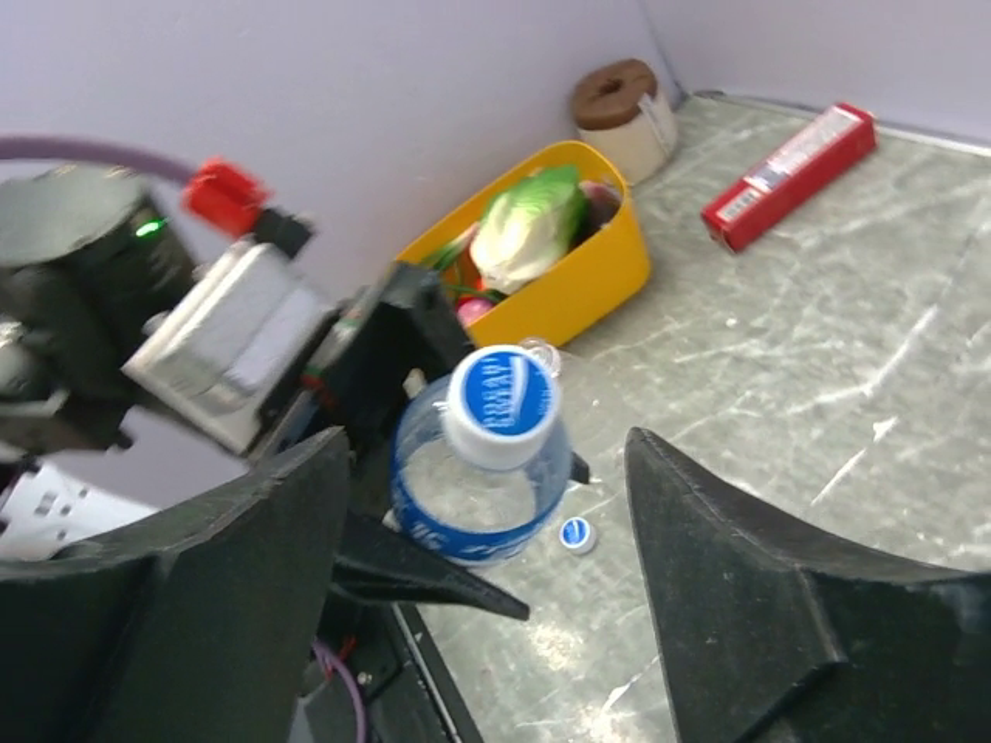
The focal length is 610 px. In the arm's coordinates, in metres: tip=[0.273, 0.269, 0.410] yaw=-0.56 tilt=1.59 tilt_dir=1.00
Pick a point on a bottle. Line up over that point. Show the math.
Bottle: pixel (480, 445)
Spot straight below the gripper: (791, 731)
Error right in the image ≈ -0.008 m
Error up in the image ≈ 0.009 m
Image right, in the arm's axes = (cos(yaw), sin(yaw)) = (cos(-0.56), sin(-0.56)) = (0.847, -0.531)
Image up, in the arm's axes = (-sin(yaw), cos(yaw)) = (0.531, 0.847)
Move = error right × image right + error up × image up = -0.008 × (0.847, -0.531) + 0.009 × (0.531, 0.847) = (-0.002, 0.012) m
Goal = tip + move = (0.273, 0.269) + (-0.002, 0.012) = (0.271, 0.281) m
Distance to move = √((-0.002)² + 0.012²) = 0.012 m
Already lined up (within 0.02 m)? 0.012 < 0.02, so yes
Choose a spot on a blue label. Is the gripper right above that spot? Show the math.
Blue label: pixel (507, 387)
Spot straight below the gripper: (791, 731)
Error right in the image ≈ 0.001 m
Error up in the image ≈ 0.022 m
Image right, in the arm's axes = (cos(yaw), sin(yaw)) = (cos(-0.56), sin(-0.56)) = (0.847, -0.531)
Image up, in the arm's axes = (-sin(yaw), cos(yaw)) = (0.531, 0.847)
Move = error right × image right + error up × image up = 0.001 × (0.847, -0.531) + 0.022 × (0.531, 0.847) = (0.013, 0.018) m
Goal = tip + move = (0.273, 0.269) + (0.013, 0.018) = (0.286, 0.287) m
Distance to move = √(0.013² + 0.018²) = 0.022 m
Lined up (within 0.02 m)? 0.022 ≥ 0.02, so no
